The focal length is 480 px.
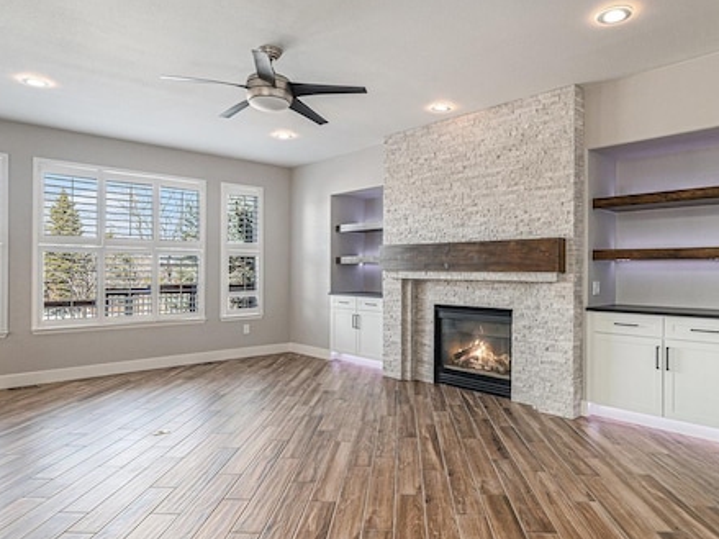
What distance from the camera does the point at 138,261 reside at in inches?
260

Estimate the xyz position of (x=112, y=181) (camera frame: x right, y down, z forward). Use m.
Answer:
(-3.16, -1.14, 6.41)

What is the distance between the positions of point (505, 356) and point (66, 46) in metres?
4.67

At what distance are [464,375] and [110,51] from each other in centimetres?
444

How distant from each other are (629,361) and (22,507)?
436 cm

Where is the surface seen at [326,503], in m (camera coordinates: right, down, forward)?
(-0.17, 1.31, 2.72)

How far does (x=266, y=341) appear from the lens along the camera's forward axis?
7731 millimetres

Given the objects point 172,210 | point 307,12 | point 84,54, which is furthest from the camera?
point 172,210

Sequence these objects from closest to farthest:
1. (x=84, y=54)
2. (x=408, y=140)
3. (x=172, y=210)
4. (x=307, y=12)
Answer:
1. (x=307, y=12)
2. (x=84, y=54)
3. (x=408, y=140)
4. (x=172, y=210)

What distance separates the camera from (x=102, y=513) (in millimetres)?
2686

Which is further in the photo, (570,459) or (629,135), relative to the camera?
(629,135)

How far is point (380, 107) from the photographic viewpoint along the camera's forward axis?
4.88m

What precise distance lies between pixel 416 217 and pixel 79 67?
351 centimetres

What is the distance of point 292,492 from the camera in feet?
9.43

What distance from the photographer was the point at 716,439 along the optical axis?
3.51m

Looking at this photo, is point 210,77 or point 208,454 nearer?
point 208,454

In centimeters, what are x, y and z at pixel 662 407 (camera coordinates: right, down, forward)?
(248, 112, 378)

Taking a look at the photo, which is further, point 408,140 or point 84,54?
point 408,140

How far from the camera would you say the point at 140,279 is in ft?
21.8

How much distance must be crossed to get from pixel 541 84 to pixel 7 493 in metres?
4.87

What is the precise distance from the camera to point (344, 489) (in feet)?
9.49

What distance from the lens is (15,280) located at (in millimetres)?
5730

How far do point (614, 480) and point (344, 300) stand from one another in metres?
4.56
